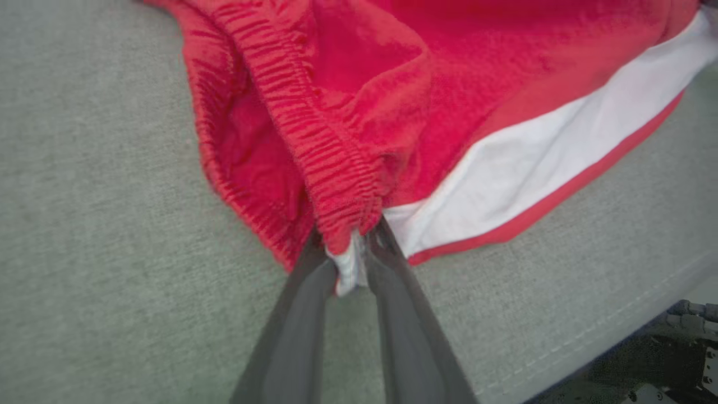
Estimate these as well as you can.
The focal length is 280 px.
(1) Okay, the spot at pixel (579,21) versus the spot at pixel (537,347): which one's closer to the camera? Tell me briefly.
Solution: The spot at pixel (537,347).
(2) I'd like to know the distance between the spot at pixel (537,347) and the spot at pixel (540,241). Give it in cm. Roughly is fine. Answer in a sentence.
Solution: I'd say 5 cm.
(3) Estimate the distance between the camera and the spot at pixel (528,338). Give it in cm. Roughly is fine. Tell me briefly.
Solution: 12 cm or so.
(4) please estimate depth for the spot at pixel (540,241)
Give it in cm. Roughly is fine. Tell me briefly.
Solution: Roughly 13 cm from the viewpoint.
(5) Less than 20 cm between the lens and the spot at pixel (599,169)?
Solution: Yep.
(6) the depth at the spot at pixel (569,201) in cm? Roughly is fine. Tell me briefly.
Solution: Maybe 14 cm.
(7) What distance separates the spot at pixel (506,74) from the camera in cm? Roughly is fine. Tell me briefly.
Solution: 14 cm.
